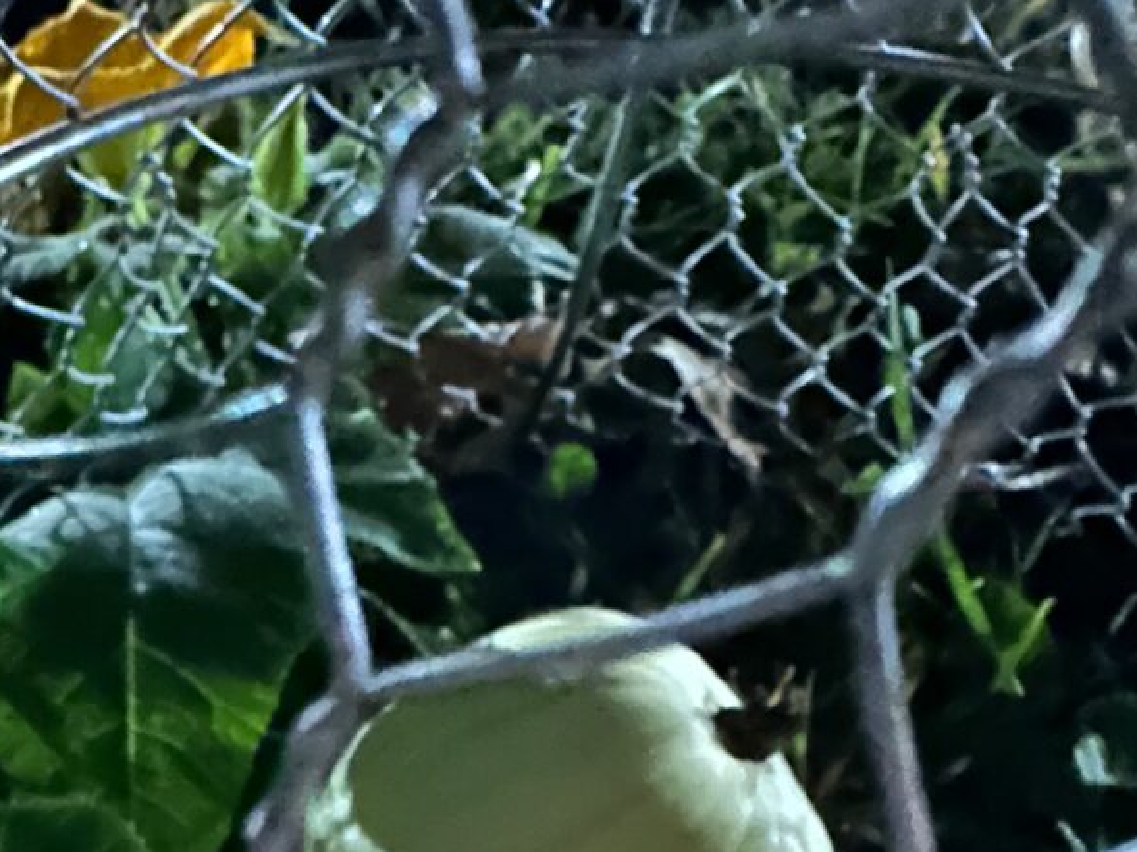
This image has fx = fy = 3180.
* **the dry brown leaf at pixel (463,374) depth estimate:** 42.4 inches.
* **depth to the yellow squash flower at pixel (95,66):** 39.9 inches.
